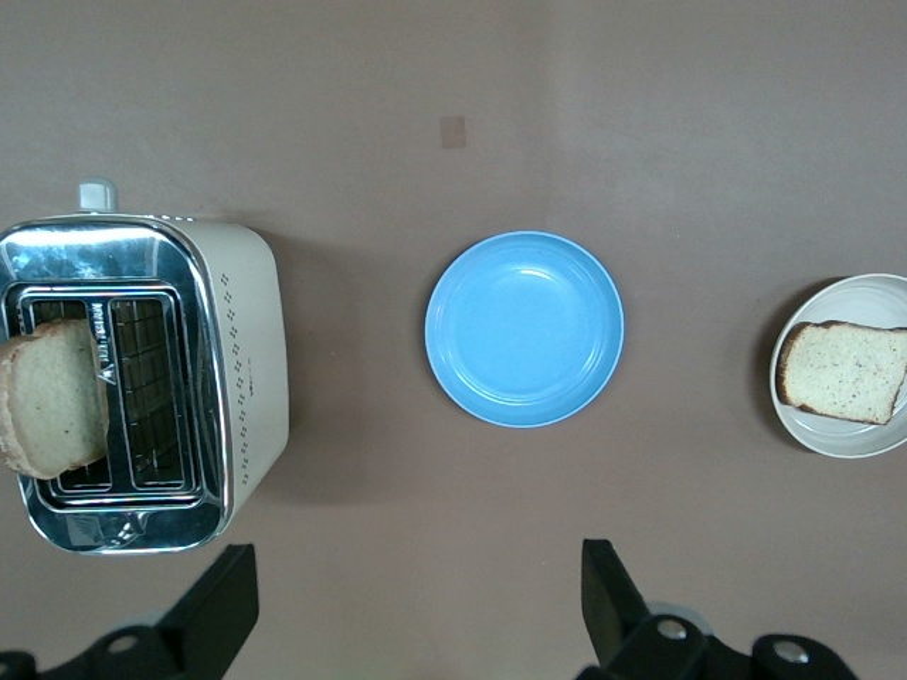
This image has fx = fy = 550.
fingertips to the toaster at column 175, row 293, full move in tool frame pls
18.2 cm to the left, 7.9 cm up, 21.4 cm forward
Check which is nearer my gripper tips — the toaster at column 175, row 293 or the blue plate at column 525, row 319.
the toaster
